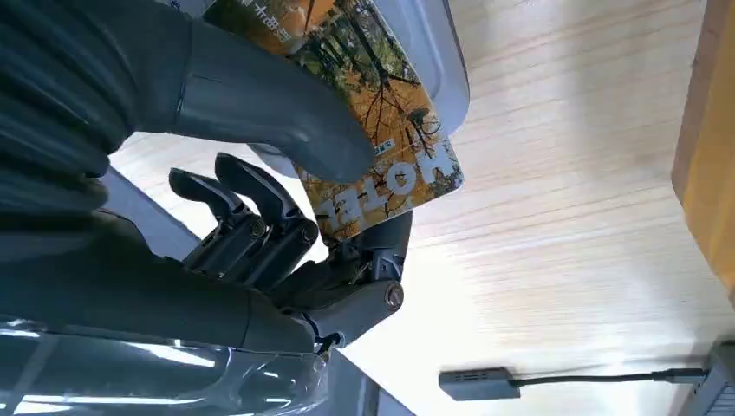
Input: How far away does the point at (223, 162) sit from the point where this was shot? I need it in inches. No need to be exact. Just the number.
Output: 6
